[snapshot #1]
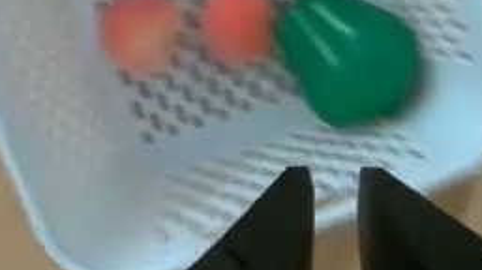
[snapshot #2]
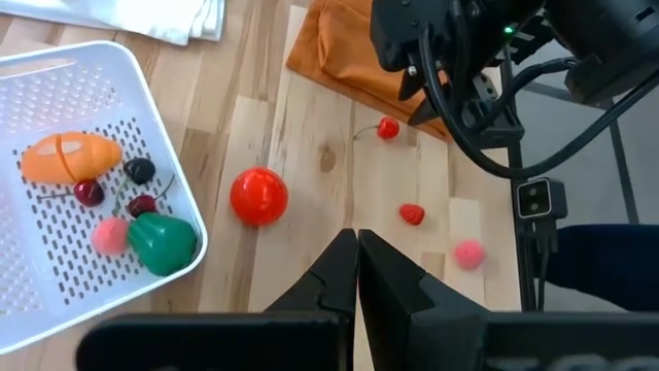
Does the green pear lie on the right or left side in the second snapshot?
Left.
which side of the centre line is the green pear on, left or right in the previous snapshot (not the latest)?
Right.
